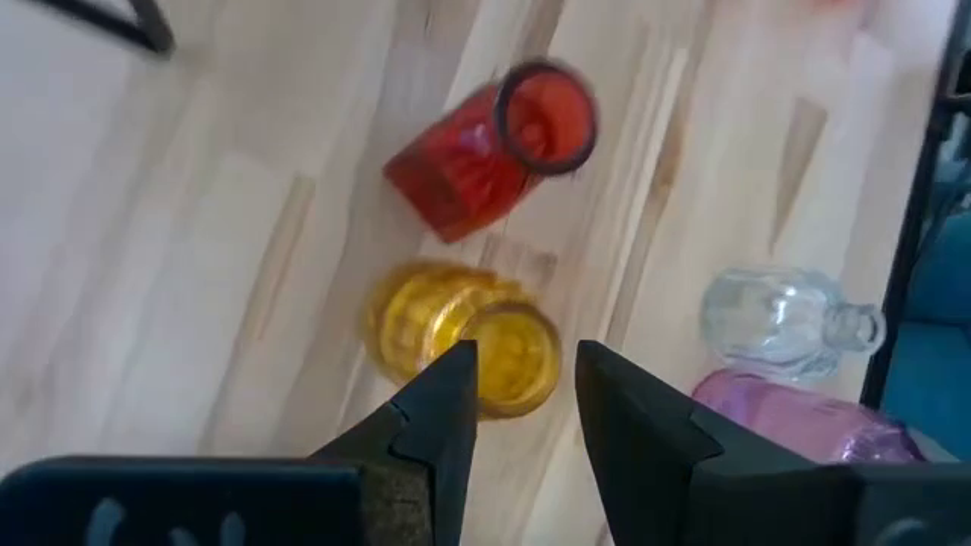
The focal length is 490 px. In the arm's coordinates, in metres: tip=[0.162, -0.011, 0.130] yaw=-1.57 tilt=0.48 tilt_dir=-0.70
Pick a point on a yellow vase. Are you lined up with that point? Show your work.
Yellow vase: pixel (443, 302)
Spot straight below the gripper: (417, 320)
Offset right in the image ~ -0.006 m (measured parallel to the ground, though from here the point appears right of the landing spot)
Offset up in the image ~ 0.012 m
Image right, in the arm's axes = (cos(yaw), sin(yaw)) = (cos(-1.57), sin(-1.57)) = (0.001, -1.000)
Image up, in the arm's axes = (-sin(yaw), cos(yaw)) = (1.000, 0.001)
Move = offset right * image right + offset up * image up = -0.006 * (0.001, -1.000) + 0.012 * (1.000, 0.001) = (0.012, 0.006) m
Target = tip + move = (0.162, -0.011) + (0.012, 0.006) = (0.174, -0.005) m
Length of the move = sqrt(0.012**2 + 0.006**2) = 0.013 m
Lined up (within 0.02 m)? 0.013 < 0.02, so yes
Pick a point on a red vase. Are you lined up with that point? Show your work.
Red vase: pixel (513, 138)
Spot straight below the gripper: (417, 320)
Offset right in the image ~ 0.011 m
Offset up in the image ~ 0.063 m
Image right, in the arm's axes = (cos(yaw), sin(yaw)) = (cos(-1.57), sin(-1.57)) = (0.001, -1.000)
Image up, in the arm's axes = (-sin(yaw), cos(yaw)) = (1.000, 0.001)
Move = offset right * image right + offset up * image up = 0.011 * (0.001, -1.000) + 0.063 * (1.000, 0.001) = (0.063, -0.011) m
Target = tip + move = (0.162, -0.011) + (0.063, -0.011) = (0.225, -0.022) m
Length of the move = sqrt(0.063**2 + (-0.011)**2) = 0.064 m
Lined up (within 0.02 m)? 0.064 >= 0.02, so no
